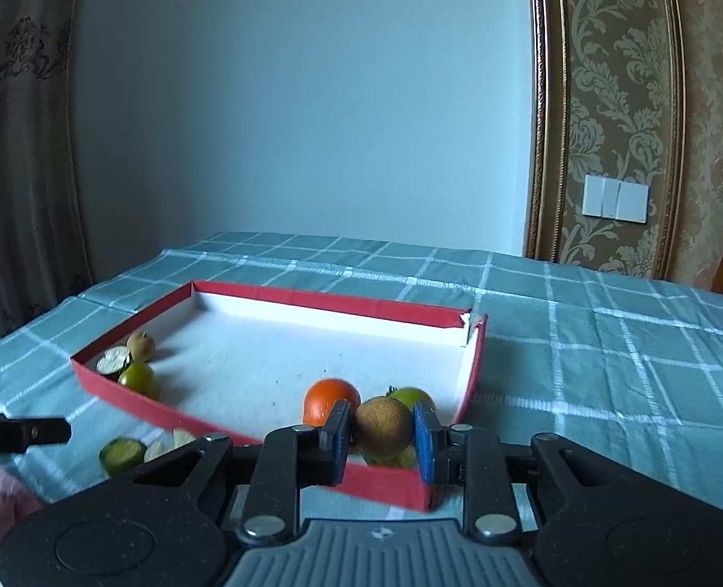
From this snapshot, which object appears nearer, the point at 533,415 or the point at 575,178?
the point at 533,415

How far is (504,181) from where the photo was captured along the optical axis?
832 mm

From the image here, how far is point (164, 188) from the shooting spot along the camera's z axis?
93.4cm

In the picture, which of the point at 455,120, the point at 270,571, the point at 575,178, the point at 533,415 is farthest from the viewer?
the point at 455,120

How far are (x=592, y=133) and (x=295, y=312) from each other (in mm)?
731

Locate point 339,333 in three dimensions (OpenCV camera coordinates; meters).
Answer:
(-0.021, 0.038, 0.374)

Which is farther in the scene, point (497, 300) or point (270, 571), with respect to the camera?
point (497, 300)

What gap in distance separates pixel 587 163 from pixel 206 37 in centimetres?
95.2

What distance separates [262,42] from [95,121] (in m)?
0.546

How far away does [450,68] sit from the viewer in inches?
29.72

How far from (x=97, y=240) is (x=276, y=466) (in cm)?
123.4

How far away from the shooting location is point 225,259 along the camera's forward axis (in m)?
0.619

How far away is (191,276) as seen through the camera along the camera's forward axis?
0.563 m

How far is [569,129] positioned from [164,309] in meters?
0.805

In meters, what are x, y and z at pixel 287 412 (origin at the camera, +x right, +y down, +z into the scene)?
(-0.055, 0.086, 0.276)

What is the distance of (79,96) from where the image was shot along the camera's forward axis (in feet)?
2.745

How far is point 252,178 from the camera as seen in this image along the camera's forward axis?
90.3 centimetres

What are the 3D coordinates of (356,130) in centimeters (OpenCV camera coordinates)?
(-1.3, -36.8, 83.6)

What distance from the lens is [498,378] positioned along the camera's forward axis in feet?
1.013

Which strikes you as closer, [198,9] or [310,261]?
[310,261]

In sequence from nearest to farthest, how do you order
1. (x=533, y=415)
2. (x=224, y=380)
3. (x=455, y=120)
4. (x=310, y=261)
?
(x=533, y=415) < (x=224, y=380) < (x=310, y=261) < (x=455, y=120)

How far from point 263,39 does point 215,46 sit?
5.11 inches

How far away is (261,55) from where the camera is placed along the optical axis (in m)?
0.794
